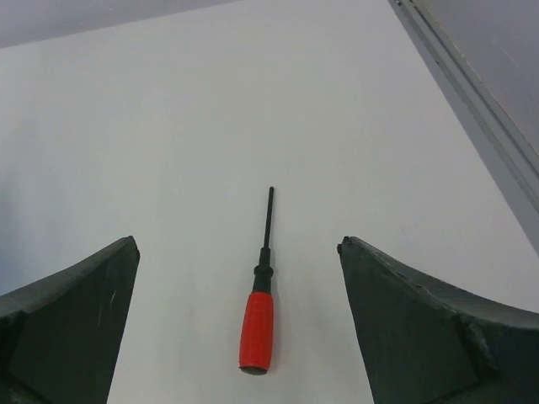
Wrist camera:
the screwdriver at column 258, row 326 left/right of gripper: right
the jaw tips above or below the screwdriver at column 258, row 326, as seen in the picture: above
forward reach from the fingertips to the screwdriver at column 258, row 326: 1.4 centimeters
